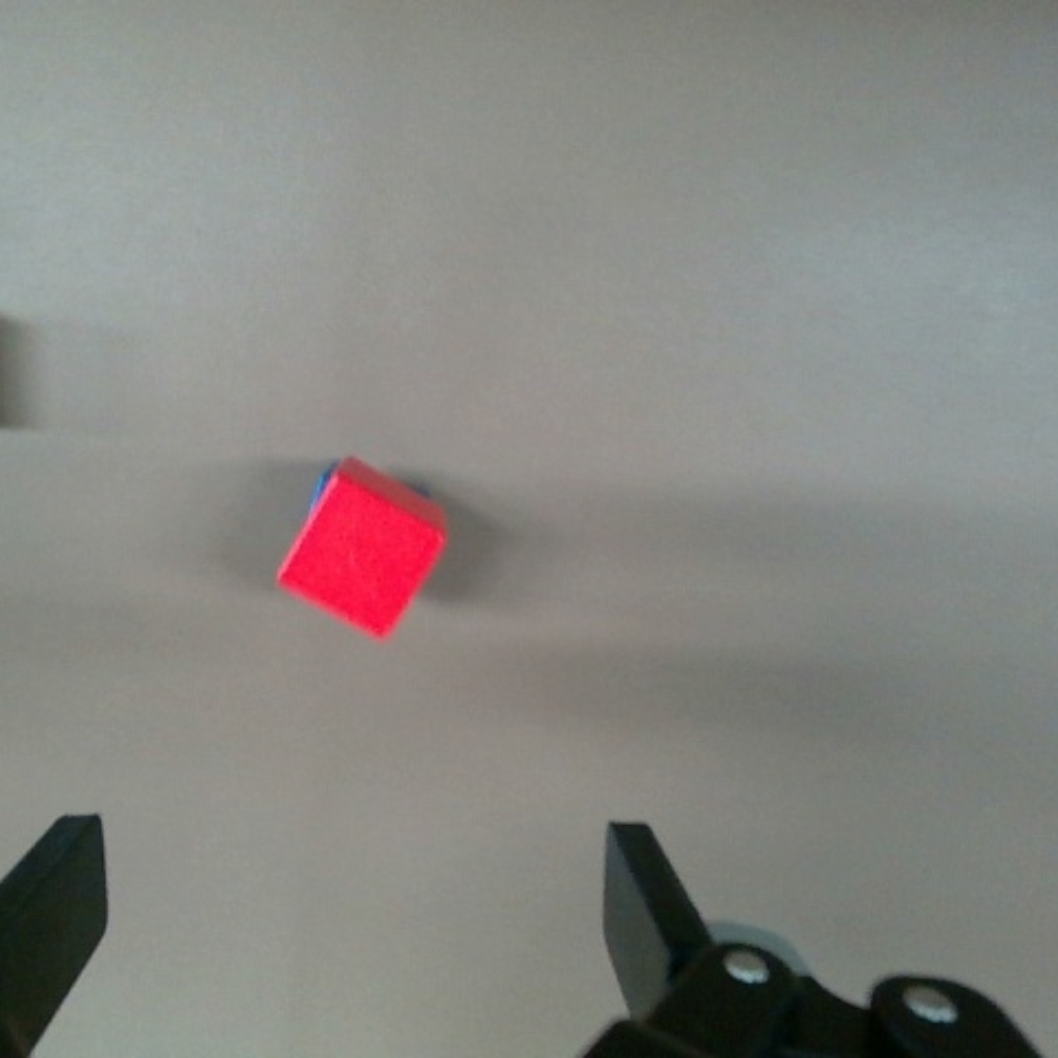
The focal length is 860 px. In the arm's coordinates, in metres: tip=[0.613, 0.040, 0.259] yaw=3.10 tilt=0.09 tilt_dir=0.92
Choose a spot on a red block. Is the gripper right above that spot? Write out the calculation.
Red block: at (373, 538)
Spot straight below the gripper: (411, 593)
Offset right in the picture ≈ -0.015 m
Offset up in the picture ≈ 0.022 m
Picture right, in the arm's axes = (cos(yaw), sin(yaw)) = (cos(3.10), sin(3.10)) = (-0.999, 0.042)
Picture up, in the arm's axes = (-sin(yaw), cos(yaw)) = (-0.042, -0.999)
Move = offset right · picture right + offset up · picture up = -0.015 · (-0.999, 0.042) + 0.022 · (-0.042, -0.999) = (0.014, -0.023) m
Goal = tip + move = (0.613, 0.040) + (0.014, -0.023) = (0.627, 0.017) m
Distance to move = √(0.014² + (-0.023)²) = 0.027 m
Lined up (within 0.02 m)? 0.027 ≥ 0.02, so no
